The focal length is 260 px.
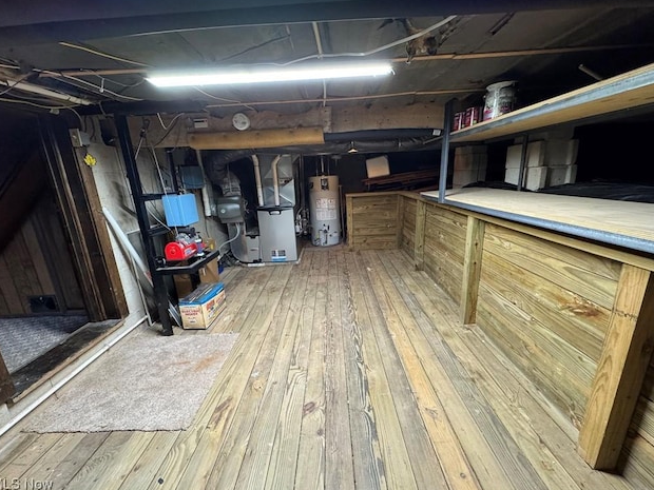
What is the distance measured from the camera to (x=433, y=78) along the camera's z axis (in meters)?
1.94

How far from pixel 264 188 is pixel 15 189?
8.15 feet

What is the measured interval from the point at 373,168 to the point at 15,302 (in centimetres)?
493

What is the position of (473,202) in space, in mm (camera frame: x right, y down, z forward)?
(1079, -311, 1907)

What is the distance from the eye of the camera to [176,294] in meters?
2.81

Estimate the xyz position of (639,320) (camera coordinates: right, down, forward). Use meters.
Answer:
(1.13, 0.28, 0.94)

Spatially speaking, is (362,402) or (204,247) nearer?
(362,402)

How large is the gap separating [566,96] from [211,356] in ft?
8.51

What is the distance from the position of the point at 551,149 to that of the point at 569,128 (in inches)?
8.3

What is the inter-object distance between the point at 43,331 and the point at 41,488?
67.2 inches

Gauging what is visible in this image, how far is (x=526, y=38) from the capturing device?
1404 mm

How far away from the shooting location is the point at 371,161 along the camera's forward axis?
467cm

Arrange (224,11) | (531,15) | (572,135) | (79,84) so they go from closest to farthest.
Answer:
(224,11), (531,15), (79,84), (572,135)

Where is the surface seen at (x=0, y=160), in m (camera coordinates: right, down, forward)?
(-2.64, -0.68, 2.05)

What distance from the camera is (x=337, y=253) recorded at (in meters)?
4.45

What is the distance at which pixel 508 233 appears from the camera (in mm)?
1734

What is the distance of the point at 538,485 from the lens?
3.46ft

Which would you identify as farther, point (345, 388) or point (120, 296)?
point (120, 296)

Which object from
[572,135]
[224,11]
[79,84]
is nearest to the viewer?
[224,11]

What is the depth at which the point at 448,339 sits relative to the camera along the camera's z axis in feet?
6.62

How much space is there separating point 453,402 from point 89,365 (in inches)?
99.3

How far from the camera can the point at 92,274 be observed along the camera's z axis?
2.18m

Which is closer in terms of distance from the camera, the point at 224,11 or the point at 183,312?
the point at 224,11
